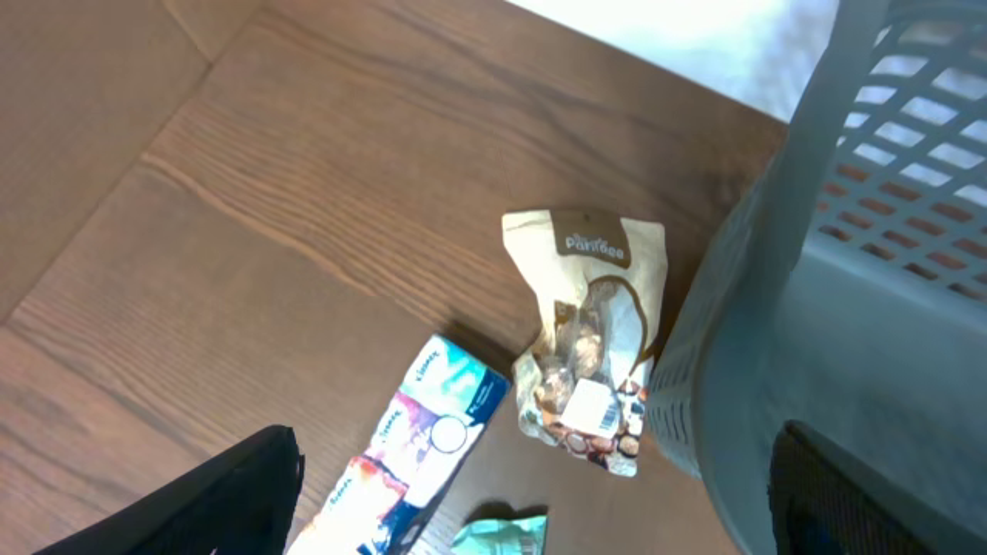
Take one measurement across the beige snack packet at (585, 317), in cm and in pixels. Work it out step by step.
Physical size ≈ 21.4 cm
Edge pixels: (585, 211), (585, 458)
Size in pixels = 458 − 211 = 247 px
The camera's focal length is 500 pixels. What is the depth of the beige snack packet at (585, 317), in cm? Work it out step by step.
Depth = focal length × physical size ÷ size in pixels = 500 × 21.4 ÷ 247 = 43.3 cm
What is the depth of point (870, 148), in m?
0.34
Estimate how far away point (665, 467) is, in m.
0.42
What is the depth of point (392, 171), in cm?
49.7
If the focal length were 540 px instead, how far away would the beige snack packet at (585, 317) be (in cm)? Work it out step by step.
Depth = focal length × physical size ÷ size in pixels = 540 × 21.4 ÷ 247 = 46.8 cm
